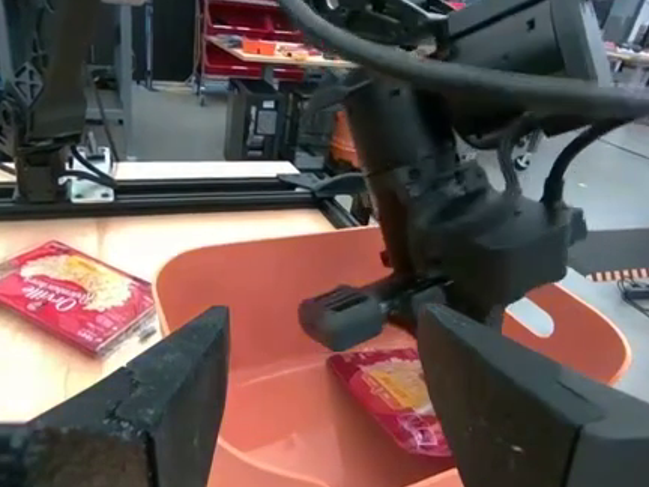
What distance is the bag seen at (371, 361) from the camera at?
[a] 40.0 centimetres
[b] 24.5 centimetres
[c] 65.2 centimetres
[d] 106.4 centimetres
Answer: [a]
In this picture, how far from the camera is the point at (172, 151)?
[a] 293.9 centimetres
[b] 592.1 centimetres
[c] 417.2 centimetres
Answer: [a]
Does the point at (178, 311) appear closer to the camera than the point at (552, 212) in this picture?
[a] Yes
[b] No
Answer: [b]
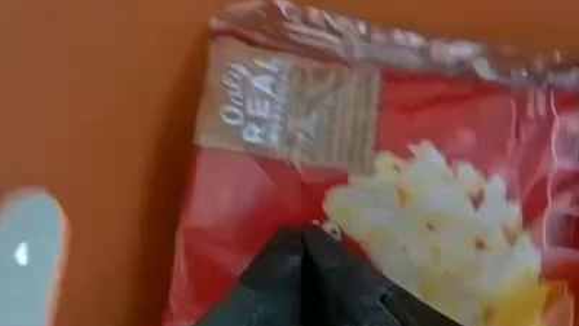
What distance is the point at (8, 32) from the camera at?
[a] 30.6 centimetres
[b] 16.6 centimetres
[c] 9.0 centimetres
Answer: [c]
In this picture, how far from the camera is the point at (383, 207)?
[a] 43.8 centimetres
[b] 83.1 centimetres
[c] 12.2 centimetres
[d] 23.1 centimetres
Answer: [c]
Does the point at (56, 12) appear closer to the camera than the point at (479, 251) in this picture?
[a] No
[b] Yes
Answer: [b]
